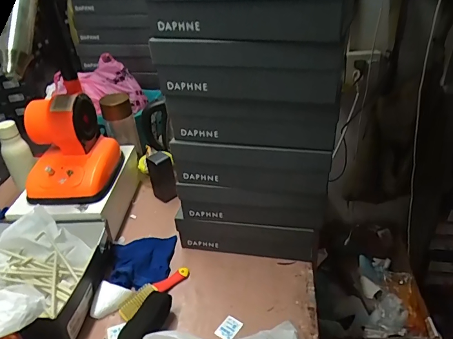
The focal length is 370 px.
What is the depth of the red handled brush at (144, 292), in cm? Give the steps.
Opposite edges: (119, 315), (185, 267)
Actual size across the view ≈ 16.4 cm
Apparent size = √((185 - 119)² + (315 - 267)²) = 82 px
Distance = focal length · actual size / apparent size = 370 · 16.4 / 82 = 74.0 cm
